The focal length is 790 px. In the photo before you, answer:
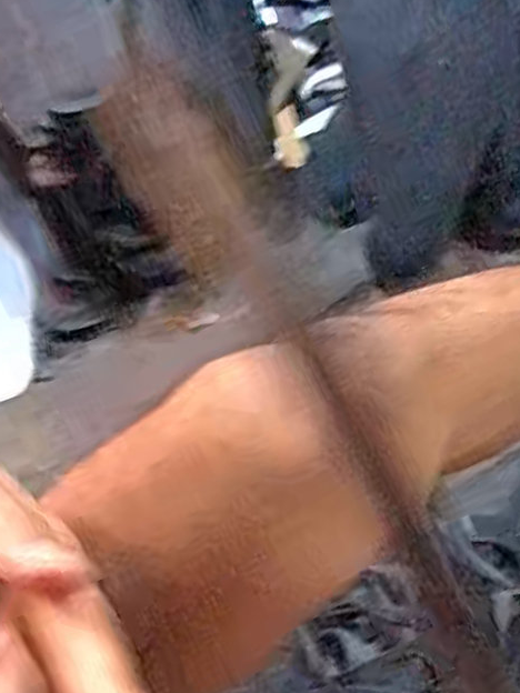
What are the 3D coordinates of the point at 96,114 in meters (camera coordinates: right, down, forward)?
(-0.118, -0.169, 0.659)

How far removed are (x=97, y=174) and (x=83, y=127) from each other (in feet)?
0.128

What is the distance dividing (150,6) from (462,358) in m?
0.677

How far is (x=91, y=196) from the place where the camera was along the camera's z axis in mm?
700

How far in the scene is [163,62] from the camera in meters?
0.879

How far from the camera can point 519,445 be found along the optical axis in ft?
1.903

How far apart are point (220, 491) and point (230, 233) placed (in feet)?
1.689

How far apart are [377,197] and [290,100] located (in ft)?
0.532

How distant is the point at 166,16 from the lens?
877mm

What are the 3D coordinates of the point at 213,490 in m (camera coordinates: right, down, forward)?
(-0.014, 0.046, 0.248)

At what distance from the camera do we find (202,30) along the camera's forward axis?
87.2 centimetres

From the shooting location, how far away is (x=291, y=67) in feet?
2.701

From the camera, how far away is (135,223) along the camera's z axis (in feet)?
2.315

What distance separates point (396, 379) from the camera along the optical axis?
0.286 metres

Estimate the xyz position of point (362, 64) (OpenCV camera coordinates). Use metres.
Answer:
(0.099, -0.253, 0.769)

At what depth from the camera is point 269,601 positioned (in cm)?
25.6
